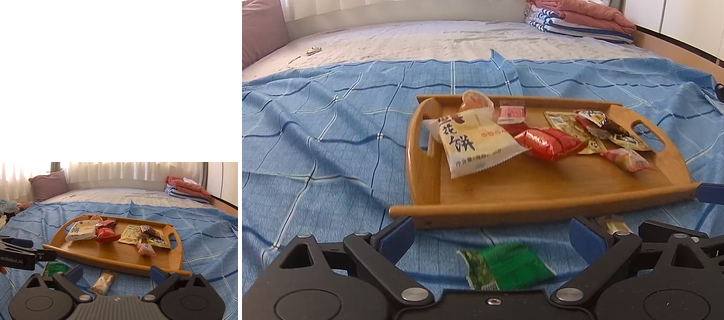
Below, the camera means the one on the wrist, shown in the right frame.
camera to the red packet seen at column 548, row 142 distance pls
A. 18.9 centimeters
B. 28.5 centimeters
B.
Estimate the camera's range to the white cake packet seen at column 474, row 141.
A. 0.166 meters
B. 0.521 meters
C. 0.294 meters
C.
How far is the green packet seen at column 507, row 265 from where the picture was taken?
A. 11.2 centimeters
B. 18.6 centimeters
B.
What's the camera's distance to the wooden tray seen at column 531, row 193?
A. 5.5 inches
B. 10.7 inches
B.
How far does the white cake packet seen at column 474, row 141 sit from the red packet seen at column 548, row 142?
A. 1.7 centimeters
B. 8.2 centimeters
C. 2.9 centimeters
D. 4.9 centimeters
B.
